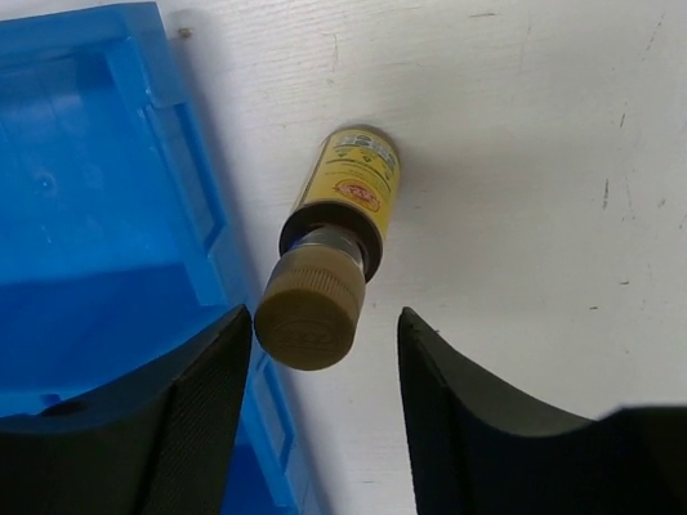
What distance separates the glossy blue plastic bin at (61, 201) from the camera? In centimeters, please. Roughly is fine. About 30 cm.
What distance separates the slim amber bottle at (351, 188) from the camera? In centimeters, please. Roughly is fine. About 19 cm.
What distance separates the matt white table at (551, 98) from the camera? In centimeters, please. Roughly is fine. About 24 cm.
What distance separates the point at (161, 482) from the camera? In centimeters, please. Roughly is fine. About 8 cm.
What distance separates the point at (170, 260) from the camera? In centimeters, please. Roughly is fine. About 31 cm.
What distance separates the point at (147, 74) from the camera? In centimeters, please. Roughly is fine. About 21 cm.
